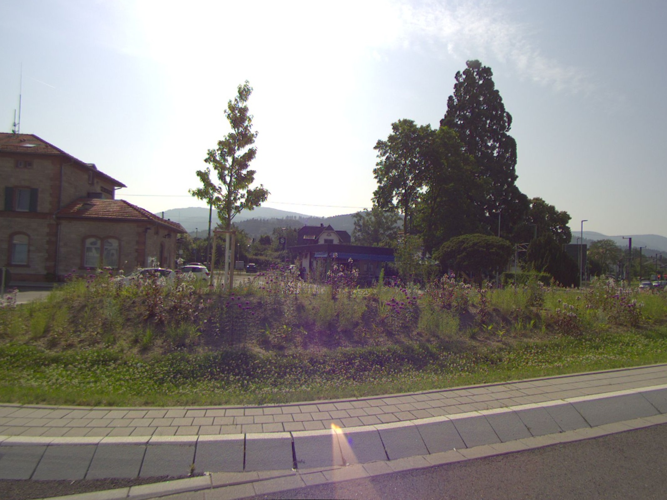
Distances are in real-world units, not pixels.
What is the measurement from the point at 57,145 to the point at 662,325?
3332 centimetres

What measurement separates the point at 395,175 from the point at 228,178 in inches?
1281

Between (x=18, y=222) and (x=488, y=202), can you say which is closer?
(x=18, y=222)

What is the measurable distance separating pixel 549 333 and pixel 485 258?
4254mm

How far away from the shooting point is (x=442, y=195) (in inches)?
1772

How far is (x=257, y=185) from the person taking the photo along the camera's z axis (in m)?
12.5

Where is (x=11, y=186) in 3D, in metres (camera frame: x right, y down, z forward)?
(-22.44, -4.26, 27.47)

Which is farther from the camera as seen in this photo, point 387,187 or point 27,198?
point 387,187

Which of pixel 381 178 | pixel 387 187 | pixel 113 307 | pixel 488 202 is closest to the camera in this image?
pixel 113 307

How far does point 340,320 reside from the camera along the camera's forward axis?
23.4 feet

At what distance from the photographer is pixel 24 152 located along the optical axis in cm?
2763

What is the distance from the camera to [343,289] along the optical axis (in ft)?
24.6

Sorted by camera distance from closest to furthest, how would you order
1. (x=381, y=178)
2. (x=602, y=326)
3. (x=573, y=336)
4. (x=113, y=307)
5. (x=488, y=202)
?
(x=113, y=307) → (x=573, y=336) → (x=602, y=326) → (x=381, y=178) → (x=488, y=202)

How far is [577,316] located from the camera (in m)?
8.61

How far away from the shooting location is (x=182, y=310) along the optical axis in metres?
6.88

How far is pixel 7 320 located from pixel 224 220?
21.2 ft

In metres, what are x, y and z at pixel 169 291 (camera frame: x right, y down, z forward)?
(-2.96, 0.72, 7.21)

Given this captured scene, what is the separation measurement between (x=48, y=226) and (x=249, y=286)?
26715 millimetres

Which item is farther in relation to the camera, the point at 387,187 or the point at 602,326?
the point at 387,187

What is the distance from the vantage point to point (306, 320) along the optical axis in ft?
22.9

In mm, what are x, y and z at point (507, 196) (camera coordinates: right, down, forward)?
(21143, -6283, 51400)

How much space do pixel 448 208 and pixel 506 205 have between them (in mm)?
13994

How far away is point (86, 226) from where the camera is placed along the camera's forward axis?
2836 centimetres
